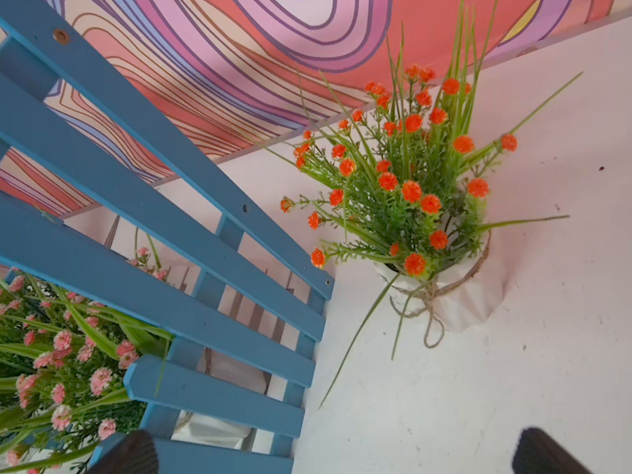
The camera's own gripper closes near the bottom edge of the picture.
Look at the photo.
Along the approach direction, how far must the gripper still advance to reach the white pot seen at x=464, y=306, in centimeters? 15.4
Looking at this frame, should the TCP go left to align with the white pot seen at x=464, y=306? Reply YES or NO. NO
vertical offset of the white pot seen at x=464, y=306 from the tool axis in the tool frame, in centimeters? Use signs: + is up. -7.3
